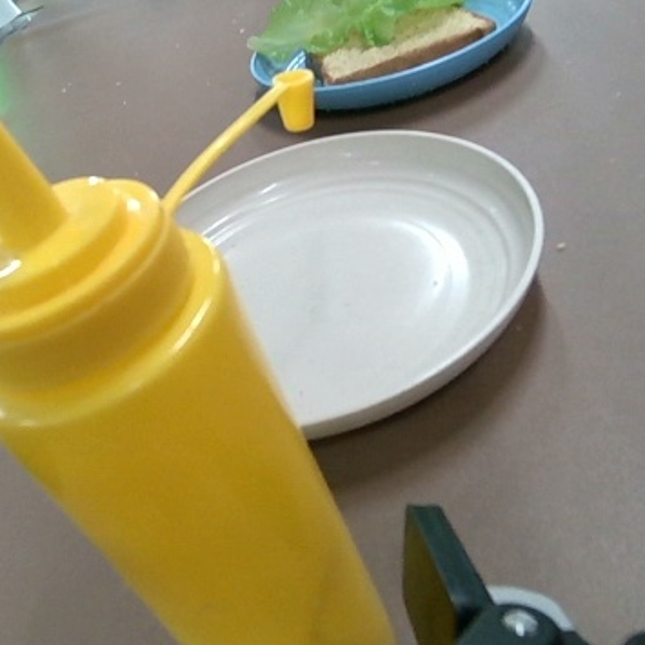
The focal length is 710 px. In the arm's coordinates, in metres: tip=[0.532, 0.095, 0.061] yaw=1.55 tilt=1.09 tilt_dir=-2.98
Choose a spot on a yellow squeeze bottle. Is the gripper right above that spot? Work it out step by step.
Yellow squeeze bottle: pixel (115, 369)
Going straight down, the gripper lands at: (205, 518)
Error right in the picture ~ 0.018 m, ignoring height (the point only appears left of the landing spot because of the viewpoint)
Error up in the picture ~ -0.027 m, ignoring height (the point only appears above the landing spot because of the viewpoint)
Picture right, in the arm's axes = (cos(yaw), sin(yaw)) = (cos(1.55), sin(1.55)) = (0.021, 1.000)
Picture up, in the arm's axes = (-sin(yaw), cos(yaw)) = (-1.000, 0.021)
Move = error right * picture right + error up * picture up = 0.018 * (0.021, 1.000) + (-0.027) * (-1.000, 0.021) = (0.027, 0.017) m
Goal = tip + move = (0.532, 0.095) + (0.027, 0.017) = (0.559, 0.112) m
Distance to move = sqrt(0.027**2 + 0.017**2) = 0.032 m
Lined up (within 0.02 m)? 0.032 >= 0.02, so no
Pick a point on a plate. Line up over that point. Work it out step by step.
Plate: pixel (382, 251)
Going straight down, the gripper lands at: (205, 518)
Error right in the picture ~ 0.056 m
Error up in the picture ~ 0.166 m
Picture right, in the arm's axes = (cos(yaw), sin(yaw)) = (cos(1.55), sin(1.55)) = (0.021, 1.000)
Picture up, in the arm's axes = (-sin(yaw), cos(yaw)) = (-1.000, 0.021)
Move = error right * picture right + error up * picture up = 0.056 * (0.021, 1.000) + 0.166 * (-1.000, 0.021) = (-0.165, 0.059) m
Goal = tip + move = (0.532, 0.095) + (-0.165, 0.059) = (0.367, 0.154) m
Distance to move = sqrt((-0.165)**2 + 0.059**2) = 0.175 m
Already lined up (within 0.02 m)? 0.175 >= 0.02, so no
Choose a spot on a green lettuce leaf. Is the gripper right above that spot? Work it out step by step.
Green lettuce leaf: pixel (329, 15)
Going straight down, the gripper lands at: (205, 518)
Error right in the picture ~ 0.066 m
Error up in the picture ~ 0.422 m
Picture right, in the arm's axes = (cos(yaw), sin(yaw)) = (cos(1.55), sin(1.55)) = (0.021, 1.000)
Picture up, in the arm's axes = (-sin(yaw), cos(yaw)) = (-1.000, 0.021)
Move = error right * picture right + error up * picture up = 0.066 * (0.021, 1.000) + 0.422 * (-1.000, 0.021) = (-0.421, 0.075) m
Goal = tip + move = (0.532, 0.095) + (-0.421, 0.075) = (0.111, 0.170) m
Distance to move = sqrt((-0.421)**2 + 0.075**2) = 0.428 m
Lined up (within 0.02 m)? 0.428 >= 0.02, so no
